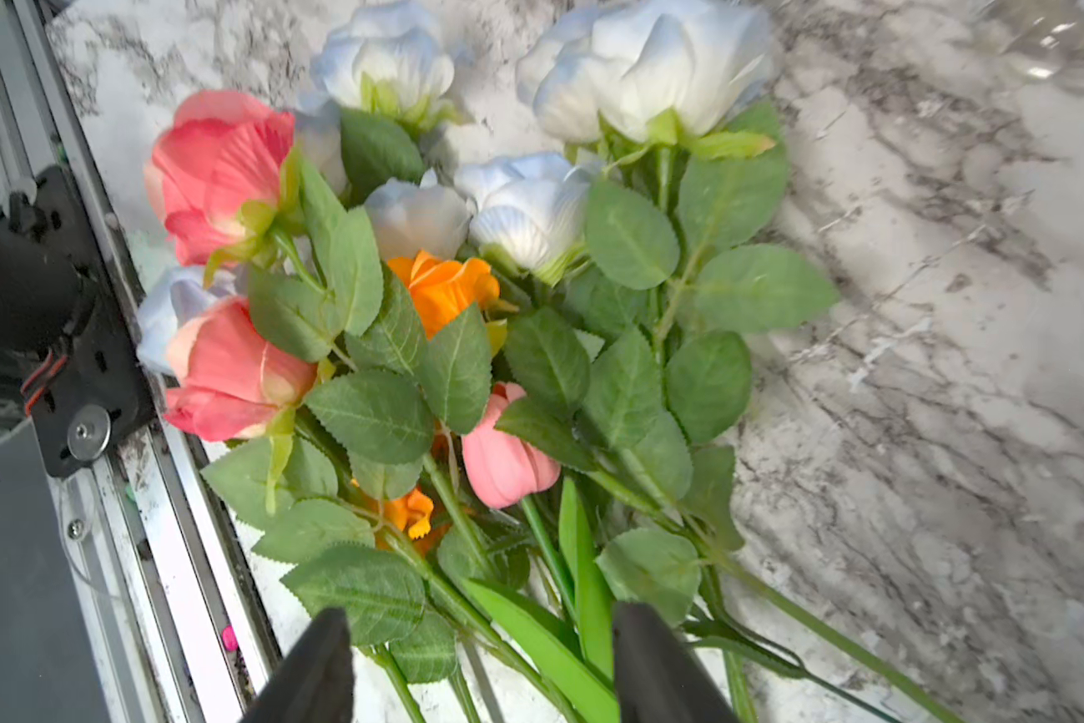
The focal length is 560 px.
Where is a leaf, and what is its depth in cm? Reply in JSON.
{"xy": [356, 579], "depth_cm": 23.9}
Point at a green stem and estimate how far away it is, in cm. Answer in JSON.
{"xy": [456, 680], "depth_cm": 24.8}
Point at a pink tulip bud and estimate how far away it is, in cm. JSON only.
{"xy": [511, 467], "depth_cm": 21.1}
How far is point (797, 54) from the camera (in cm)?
28.9
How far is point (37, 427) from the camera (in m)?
0.339
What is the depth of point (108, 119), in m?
0.409
